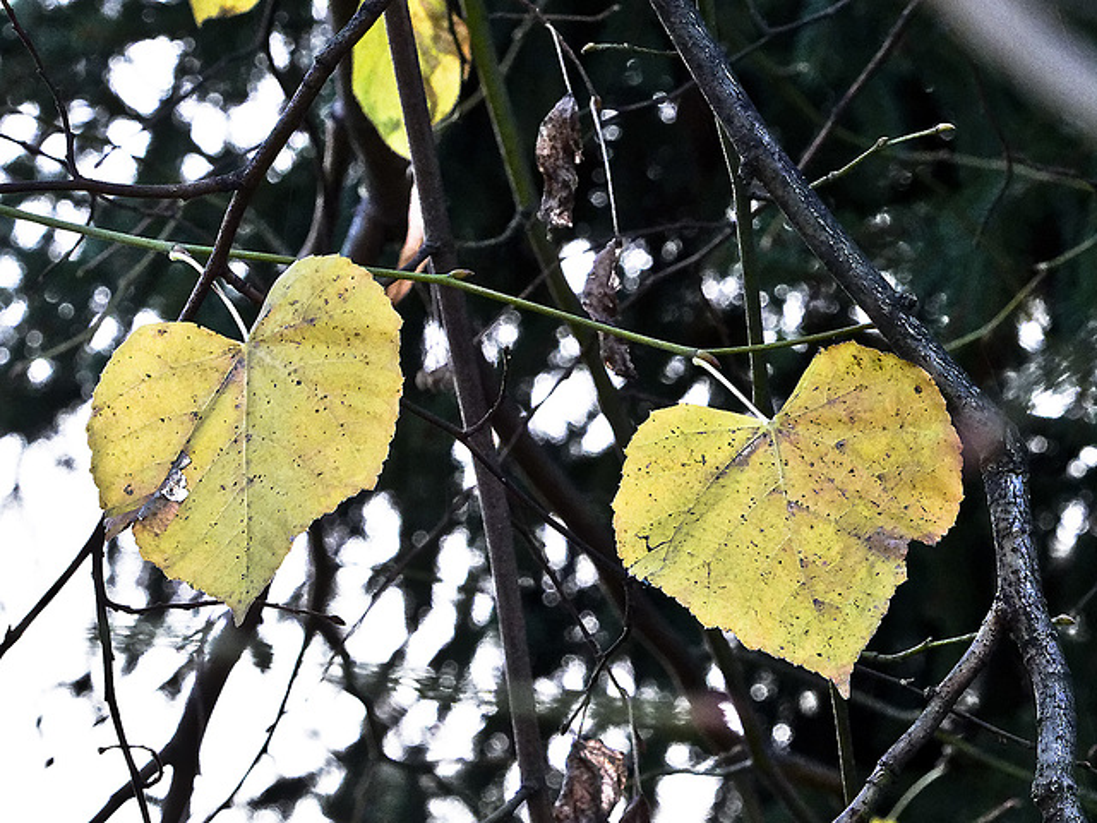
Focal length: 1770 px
real length of the withered leaf fragment at (607,307)? (in inches) Just the number.
=> 1.2
Am I right that the yellow autumn leaf at (249,426) is wider than 4.4 inches?
=> no
In the actual world, the leaf petiole at (216,287) is how far from the withered leaf fragment at (607,307)? (in inches) Just the number.
=> 4.3
I'm trying to tell which is farther from the camera, the leaf petiole at (216,287) or the withered leaf fragment at (607,307).
=> withered leaf fragment
